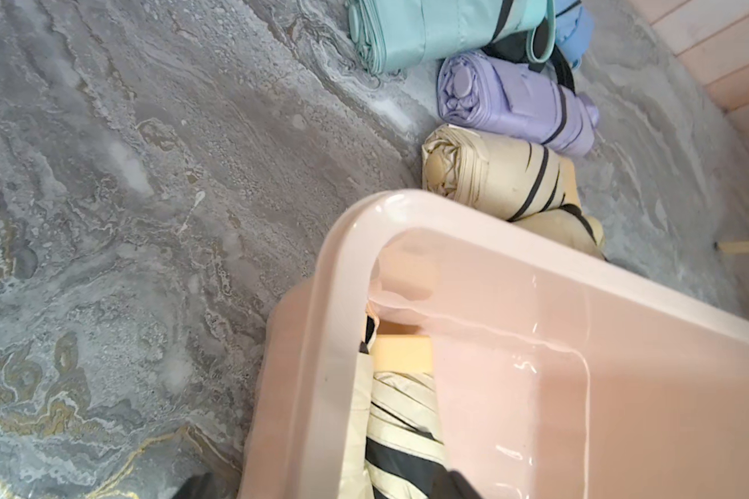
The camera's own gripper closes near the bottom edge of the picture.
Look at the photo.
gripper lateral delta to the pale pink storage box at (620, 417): 0.203 m right
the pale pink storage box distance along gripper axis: 0.128 m
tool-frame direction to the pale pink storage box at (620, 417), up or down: down
